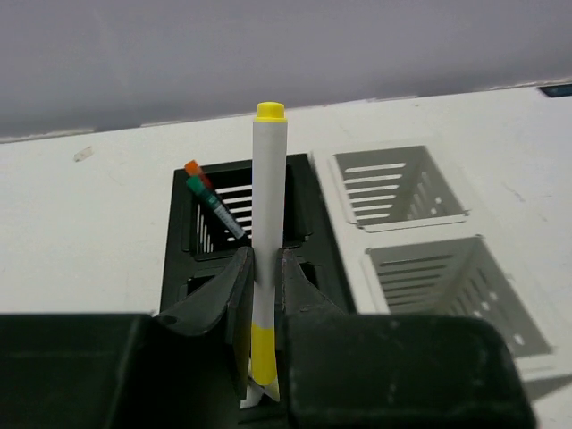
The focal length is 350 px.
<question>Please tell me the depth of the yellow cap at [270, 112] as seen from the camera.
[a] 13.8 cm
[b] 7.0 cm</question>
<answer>[a]</answer>
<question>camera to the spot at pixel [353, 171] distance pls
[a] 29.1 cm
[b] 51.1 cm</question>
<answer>[a]</answer>
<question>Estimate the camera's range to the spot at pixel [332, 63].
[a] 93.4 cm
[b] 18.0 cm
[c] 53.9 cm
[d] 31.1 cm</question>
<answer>[c]</answer>
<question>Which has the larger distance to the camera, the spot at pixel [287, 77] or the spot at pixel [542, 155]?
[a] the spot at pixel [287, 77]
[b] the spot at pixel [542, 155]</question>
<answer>[a]</answer>
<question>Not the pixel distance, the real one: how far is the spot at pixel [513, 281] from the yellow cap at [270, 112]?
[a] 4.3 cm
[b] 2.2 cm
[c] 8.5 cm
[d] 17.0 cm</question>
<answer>[d]</answer>
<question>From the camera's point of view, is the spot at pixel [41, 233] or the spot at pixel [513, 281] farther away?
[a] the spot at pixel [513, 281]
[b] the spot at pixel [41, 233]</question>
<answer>[b]</answer>
